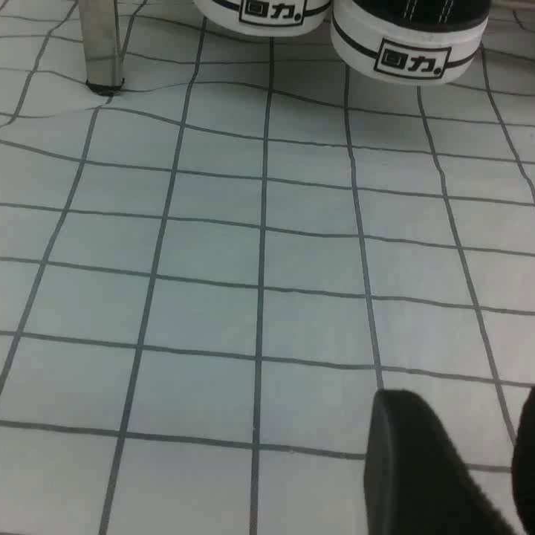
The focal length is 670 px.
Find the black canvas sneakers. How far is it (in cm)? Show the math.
Location: (407, 44)
Edge pixels: (332, 43), (480, 43)
Apparent size = 480 − 332 = 148 px
Actual size ≈ 7.3 cm
Depth = focal length × actual size ÷ apparent size = 670 × 7.3 ÷ 148 = 33.0 cm
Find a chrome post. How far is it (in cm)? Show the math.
Location: (102, 44)
Edge pixels: (84, 49), (121, 45)
Apparent size = √((121 − 84)² + (49 − 45)²) = 37 px
Actual size ≈ 2.2 cm
Depth = focal length × actual size ÷ apparent size = 670 × 2.2 ÷ 37 = 39.8 cm
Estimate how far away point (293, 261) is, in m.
0.31
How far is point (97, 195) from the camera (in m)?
0.33
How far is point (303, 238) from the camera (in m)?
0.32
